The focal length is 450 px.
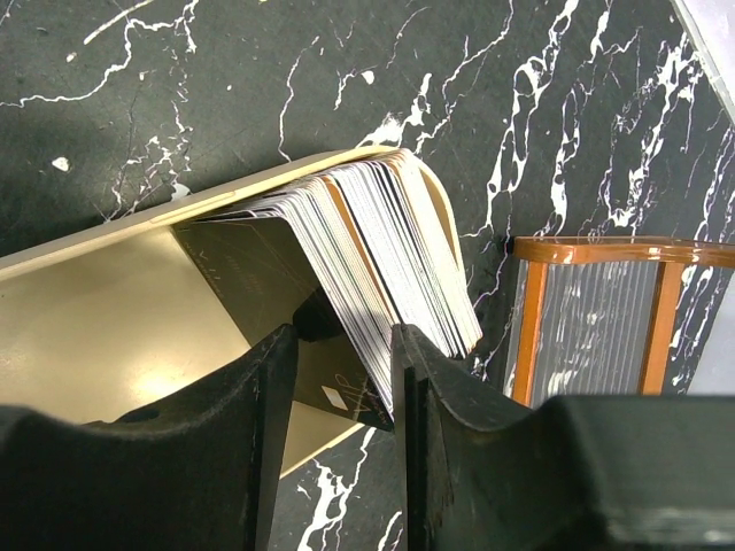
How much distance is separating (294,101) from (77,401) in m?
0.139

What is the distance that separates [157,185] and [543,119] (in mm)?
220

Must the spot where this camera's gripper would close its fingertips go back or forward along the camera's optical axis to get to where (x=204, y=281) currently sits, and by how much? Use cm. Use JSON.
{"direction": "forward", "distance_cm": 2.4}

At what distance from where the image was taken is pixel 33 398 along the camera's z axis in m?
0.149

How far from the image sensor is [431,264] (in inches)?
6.18

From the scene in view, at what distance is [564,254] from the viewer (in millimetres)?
240

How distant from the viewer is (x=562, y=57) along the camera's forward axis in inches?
10.60

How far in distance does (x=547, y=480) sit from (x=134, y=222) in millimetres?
126

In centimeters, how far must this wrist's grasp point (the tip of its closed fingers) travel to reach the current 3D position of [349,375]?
1.5

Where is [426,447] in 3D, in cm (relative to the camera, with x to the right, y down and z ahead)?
(1.1, 3.1, 8.4)

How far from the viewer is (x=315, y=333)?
149 millimetres

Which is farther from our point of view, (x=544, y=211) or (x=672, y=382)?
(x=672, y=382)

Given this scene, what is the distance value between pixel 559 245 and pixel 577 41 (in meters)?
0.134

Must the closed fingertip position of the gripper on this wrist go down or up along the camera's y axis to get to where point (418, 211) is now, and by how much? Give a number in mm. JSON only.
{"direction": "up", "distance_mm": 40}

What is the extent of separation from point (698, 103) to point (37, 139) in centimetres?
45.6

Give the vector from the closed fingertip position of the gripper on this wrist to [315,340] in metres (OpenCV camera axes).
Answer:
(-0.010, 0.004, 0.002)

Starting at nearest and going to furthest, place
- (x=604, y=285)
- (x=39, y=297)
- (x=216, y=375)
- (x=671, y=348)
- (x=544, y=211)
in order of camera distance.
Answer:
(x=216, y=375) < (x=39, y=297) < (x=544, y=211) < (x=604, y=285) < (x=671, y=348)

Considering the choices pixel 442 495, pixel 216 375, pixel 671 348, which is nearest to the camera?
pixel 442 495

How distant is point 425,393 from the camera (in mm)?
89

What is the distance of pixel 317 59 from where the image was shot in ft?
0.611

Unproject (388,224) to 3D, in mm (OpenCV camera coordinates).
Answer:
(7, -18, 145)

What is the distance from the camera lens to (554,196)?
288mm

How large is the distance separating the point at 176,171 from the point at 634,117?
31.7 cm

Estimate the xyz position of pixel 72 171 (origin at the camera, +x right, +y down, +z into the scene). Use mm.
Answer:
(-97, -36, 147)

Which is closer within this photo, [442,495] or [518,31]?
[442,495]

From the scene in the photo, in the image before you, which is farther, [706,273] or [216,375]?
[706,273]

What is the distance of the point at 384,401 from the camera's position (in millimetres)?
149
